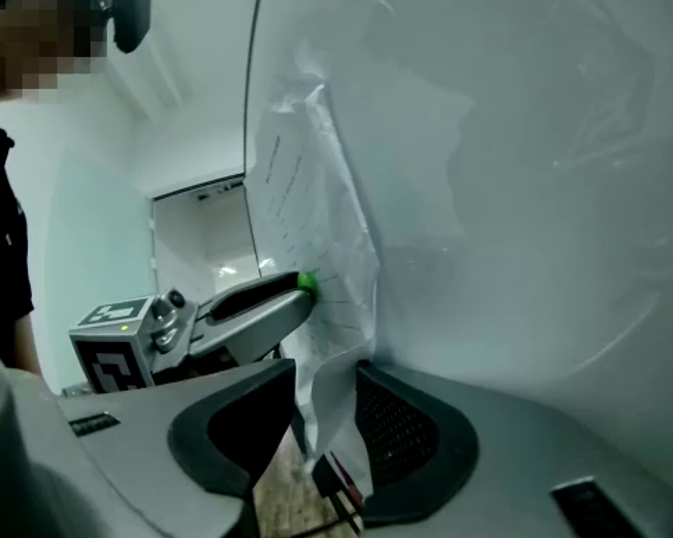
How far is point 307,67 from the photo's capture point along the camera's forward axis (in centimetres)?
9.7

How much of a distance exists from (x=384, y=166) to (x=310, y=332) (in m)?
0.196

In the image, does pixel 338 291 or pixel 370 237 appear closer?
pixel 370 237

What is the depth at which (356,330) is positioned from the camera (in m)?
0.118

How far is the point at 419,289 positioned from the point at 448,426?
54 millimetres

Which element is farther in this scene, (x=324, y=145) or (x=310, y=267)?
(x=310, y=267)

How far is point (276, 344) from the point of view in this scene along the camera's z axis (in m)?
0.151

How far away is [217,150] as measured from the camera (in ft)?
4.900

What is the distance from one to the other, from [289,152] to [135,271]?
168.5 centimetres

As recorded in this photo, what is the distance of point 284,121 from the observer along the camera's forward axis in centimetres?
13.9

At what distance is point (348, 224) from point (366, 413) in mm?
99

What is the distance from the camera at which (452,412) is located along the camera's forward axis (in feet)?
0.190

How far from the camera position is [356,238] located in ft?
0.313

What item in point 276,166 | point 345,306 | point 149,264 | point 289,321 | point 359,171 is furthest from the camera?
point 149,264

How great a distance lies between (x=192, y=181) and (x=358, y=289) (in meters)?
1.921

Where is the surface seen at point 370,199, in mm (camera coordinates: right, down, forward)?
(14, -29, 85)

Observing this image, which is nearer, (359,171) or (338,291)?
(359,171)

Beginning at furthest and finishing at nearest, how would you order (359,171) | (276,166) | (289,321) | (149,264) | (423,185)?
(149,264)
(276,166)
(289,321)
(359,171)
(423,185)

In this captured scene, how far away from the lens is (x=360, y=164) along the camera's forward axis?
83 millimetres

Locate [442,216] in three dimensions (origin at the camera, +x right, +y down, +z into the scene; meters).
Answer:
(0.031, -0.015, 0.057)

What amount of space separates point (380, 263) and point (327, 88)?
0.306ft

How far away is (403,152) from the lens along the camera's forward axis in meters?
0.062

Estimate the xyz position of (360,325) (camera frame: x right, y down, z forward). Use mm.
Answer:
(13, 31, 111)
